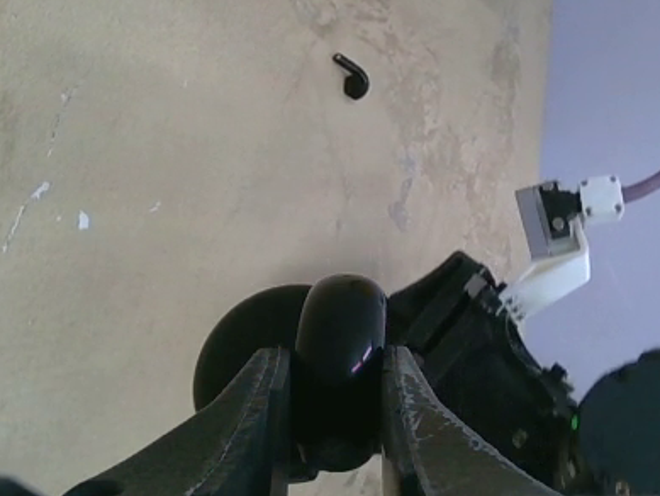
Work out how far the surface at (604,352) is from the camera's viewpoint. 761mm
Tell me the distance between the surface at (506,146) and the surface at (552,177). 149mm
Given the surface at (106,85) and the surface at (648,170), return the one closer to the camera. the surface at (106,85)
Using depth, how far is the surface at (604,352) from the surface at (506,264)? 177mm
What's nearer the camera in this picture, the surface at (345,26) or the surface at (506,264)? the surface at (345,26)
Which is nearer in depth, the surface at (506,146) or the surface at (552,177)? the surface at (506,146)
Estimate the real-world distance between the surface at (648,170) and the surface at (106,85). 652mm
